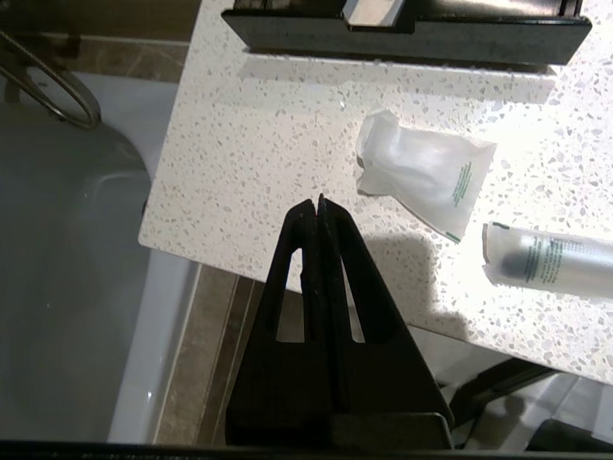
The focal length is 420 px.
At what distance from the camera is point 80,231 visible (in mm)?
995

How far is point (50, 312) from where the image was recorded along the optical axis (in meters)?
0.939

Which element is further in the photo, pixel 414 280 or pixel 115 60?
pixel 115 60

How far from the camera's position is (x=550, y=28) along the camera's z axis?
22.5 centimetres

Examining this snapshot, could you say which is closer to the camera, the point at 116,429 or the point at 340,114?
the point at 340,114

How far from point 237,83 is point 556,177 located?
0.773 ft

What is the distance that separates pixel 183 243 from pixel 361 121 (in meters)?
0.167

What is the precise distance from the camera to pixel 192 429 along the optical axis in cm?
60.5

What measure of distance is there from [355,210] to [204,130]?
0.466 ft

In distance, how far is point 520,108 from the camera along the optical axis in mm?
272

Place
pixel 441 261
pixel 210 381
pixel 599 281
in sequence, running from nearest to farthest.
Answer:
pixel 599 281, pixel 441 261, pixel 210 381

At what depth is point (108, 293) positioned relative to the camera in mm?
965

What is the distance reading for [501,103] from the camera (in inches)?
10.84

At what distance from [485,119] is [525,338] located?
14.0 cm

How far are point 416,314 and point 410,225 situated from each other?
0.058m

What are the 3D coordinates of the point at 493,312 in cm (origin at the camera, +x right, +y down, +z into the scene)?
(11.6, 5.1, 26.3)

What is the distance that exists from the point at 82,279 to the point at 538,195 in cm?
99.9

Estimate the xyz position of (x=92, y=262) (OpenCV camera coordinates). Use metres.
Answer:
(-0.525, 0.079, 0.980)

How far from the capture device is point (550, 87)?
0.881 feet

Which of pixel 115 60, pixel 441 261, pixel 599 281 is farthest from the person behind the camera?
pixel 115 60

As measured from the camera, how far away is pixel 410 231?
28.2 cm

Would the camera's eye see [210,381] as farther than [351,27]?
Yes

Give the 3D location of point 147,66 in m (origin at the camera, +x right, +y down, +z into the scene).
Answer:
(-0.271, -0.280, 0.693)
